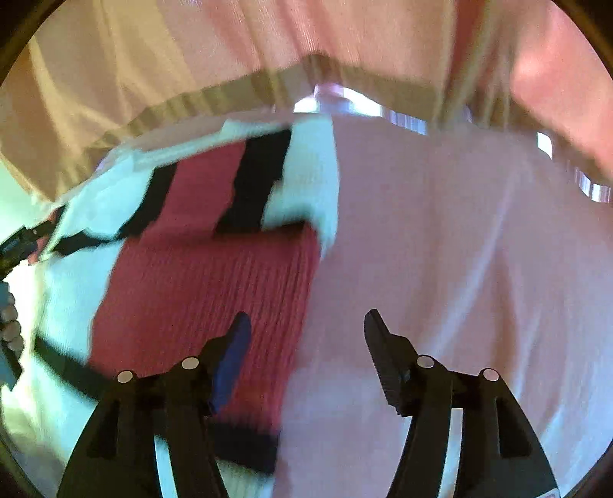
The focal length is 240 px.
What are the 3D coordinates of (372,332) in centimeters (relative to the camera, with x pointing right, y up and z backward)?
(3.0, -3.6, -10.2)

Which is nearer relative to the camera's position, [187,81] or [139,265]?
[139,265]

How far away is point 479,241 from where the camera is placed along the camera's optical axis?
178mm

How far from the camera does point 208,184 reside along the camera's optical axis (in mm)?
233

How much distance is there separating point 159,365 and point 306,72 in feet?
1.335

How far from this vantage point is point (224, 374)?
76mm

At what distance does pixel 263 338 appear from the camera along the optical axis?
0.486 feet

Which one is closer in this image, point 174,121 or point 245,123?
point 245,123

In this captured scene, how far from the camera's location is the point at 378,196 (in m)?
0.216

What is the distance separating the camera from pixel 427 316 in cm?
15.6

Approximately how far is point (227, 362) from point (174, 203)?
0.212 m

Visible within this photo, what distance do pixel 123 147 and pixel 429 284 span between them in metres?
0.582

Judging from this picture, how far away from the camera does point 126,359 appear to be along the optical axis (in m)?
0.145

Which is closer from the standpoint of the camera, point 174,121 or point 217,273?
point 217,273

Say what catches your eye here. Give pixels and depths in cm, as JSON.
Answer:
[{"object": "pink cloth", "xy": [459, 268], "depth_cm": 16.9}]

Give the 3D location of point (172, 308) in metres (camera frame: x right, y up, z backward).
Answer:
(-0.108, -0.043, -0.167)

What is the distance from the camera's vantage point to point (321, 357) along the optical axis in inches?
6.06

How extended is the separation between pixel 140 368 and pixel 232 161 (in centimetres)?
22.8
